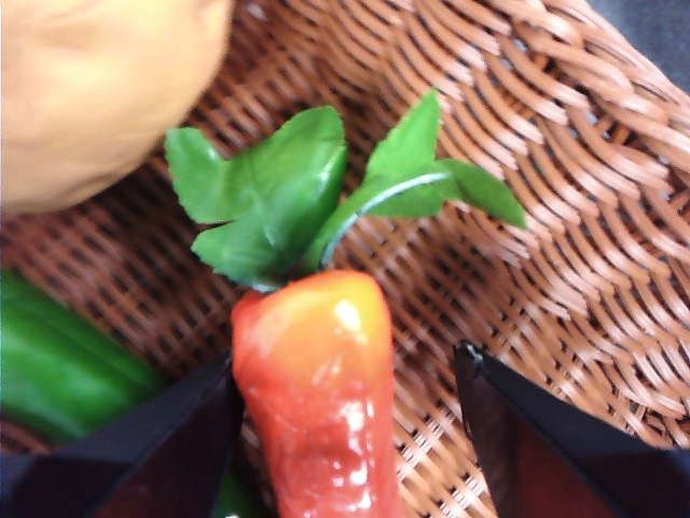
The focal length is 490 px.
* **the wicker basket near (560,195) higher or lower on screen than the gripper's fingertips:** higher
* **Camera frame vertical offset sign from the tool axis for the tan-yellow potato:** up
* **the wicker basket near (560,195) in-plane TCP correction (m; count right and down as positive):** [+0.051, -0.044]
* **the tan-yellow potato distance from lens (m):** 0.100
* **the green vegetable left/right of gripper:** left
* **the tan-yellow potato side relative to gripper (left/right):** left
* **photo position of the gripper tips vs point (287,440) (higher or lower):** higher
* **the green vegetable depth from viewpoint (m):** 0.117
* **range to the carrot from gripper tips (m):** 0.039
